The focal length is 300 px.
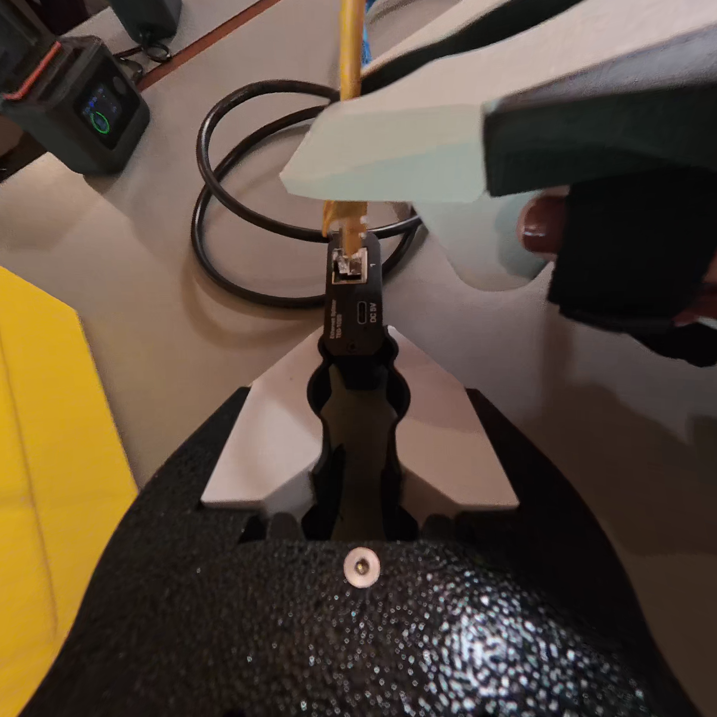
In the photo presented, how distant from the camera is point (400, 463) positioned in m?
0.071

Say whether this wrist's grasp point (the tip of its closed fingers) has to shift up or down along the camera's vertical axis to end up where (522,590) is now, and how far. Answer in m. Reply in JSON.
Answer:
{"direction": "down", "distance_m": 0.052}

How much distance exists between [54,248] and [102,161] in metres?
0.073

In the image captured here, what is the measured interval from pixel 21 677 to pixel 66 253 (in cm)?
24.3

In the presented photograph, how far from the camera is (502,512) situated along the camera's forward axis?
62 millimetres

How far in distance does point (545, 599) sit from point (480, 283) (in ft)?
0.251

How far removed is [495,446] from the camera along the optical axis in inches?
2.98

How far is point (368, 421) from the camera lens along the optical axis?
146mm

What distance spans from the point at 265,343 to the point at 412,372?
9.8 cm

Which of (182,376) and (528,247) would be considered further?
(182,376)

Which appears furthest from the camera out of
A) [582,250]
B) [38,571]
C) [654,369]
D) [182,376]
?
[182,376]

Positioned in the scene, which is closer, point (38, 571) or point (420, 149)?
point (420, 149)

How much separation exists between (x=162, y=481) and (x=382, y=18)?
0.369 metres

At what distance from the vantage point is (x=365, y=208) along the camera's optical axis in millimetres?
97

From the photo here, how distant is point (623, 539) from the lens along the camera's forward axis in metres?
0.116

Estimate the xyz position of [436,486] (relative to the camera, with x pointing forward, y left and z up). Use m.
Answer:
(0.066, -0.017, -0.028)

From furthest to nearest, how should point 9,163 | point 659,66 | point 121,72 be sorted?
point 9,163
point 121,72
point 659,66

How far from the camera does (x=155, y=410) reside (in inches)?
6.49

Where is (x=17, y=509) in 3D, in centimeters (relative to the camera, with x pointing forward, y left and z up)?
(9.5, 10.8, -4.8)

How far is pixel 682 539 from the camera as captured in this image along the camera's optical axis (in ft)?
0.371

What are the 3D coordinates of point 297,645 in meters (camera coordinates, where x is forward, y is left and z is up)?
(0.042, 0.008, -0.040)

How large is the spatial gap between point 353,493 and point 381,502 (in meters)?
0.013

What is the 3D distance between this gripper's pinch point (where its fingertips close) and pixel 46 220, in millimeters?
267

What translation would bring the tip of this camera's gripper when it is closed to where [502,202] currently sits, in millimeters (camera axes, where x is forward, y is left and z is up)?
(-84, -33, 20)

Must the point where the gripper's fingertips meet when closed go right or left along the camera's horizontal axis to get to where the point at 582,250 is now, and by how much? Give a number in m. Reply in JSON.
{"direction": "right", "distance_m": 0.041}

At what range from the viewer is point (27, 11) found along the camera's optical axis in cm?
27.7

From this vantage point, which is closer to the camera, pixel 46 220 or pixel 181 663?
pixel 181 663
